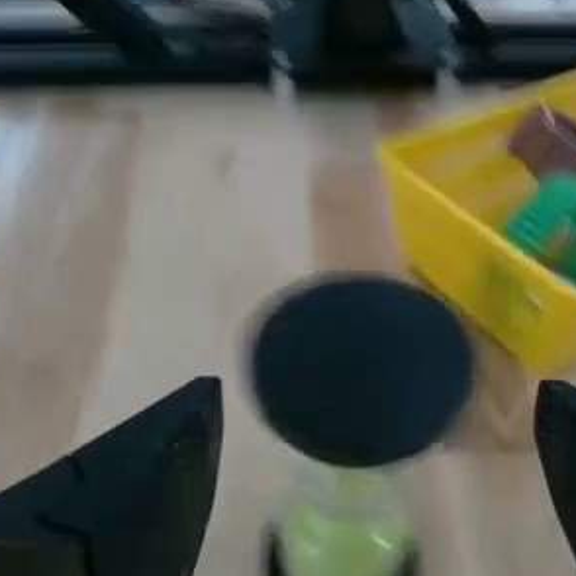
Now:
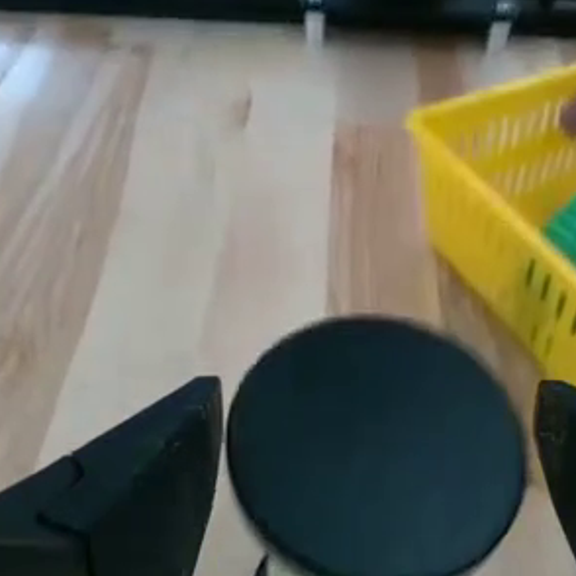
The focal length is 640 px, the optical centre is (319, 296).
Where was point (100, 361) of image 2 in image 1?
[120, 381]
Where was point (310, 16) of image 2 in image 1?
[278, 77]
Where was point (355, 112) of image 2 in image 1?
[327, 157]
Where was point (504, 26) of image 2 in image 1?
[449, 75]
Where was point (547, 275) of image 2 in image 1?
[507, 267]
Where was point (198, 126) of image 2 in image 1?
[187, 177]
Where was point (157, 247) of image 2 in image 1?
[161, 282]
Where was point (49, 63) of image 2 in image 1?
[45, 132]
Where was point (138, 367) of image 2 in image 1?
[154, 383]
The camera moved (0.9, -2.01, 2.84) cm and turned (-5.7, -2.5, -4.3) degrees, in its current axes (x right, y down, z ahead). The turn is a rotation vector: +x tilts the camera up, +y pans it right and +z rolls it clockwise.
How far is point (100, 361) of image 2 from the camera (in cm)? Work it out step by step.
Same point in image 1: (120, 381)
Lens distortion: small
Corrected for the turn = (120, 381) rotated by (5.7, 2.5, 4.3) degrees = (148, 302)
Shift in y = 302 - 361 = -59 px
Pixels from centre = 302 - 296 = 6 px
Depth = (focal length × move down - pixels from centre × move ahead) / shift = (640 × (-2.01) - 6 × 2.84) / (-59) = (-1286.4 - 17.04) / (-59) = -1303.44 / (-59) = 22.1 cm
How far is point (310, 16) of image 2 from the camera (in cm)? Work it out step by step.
Same point in image 1: (278, 77)
Lens distortion: small
Corrected for the turn = (278, 77) rotated by (5.7, 2.5, 4.3) degrees = (325, 2)
Shift in x = 325 - 310 = 15 px
Pixels from centre = 325 - 319 = 6 px
Depth = (focal length × move right - pixels from centre × move ahead) / shift = (640 × 0.9 - 6 × 2.84) / 15 = (576 - 17.04) / 15 = 558.96 / 15 = 37.3 cm
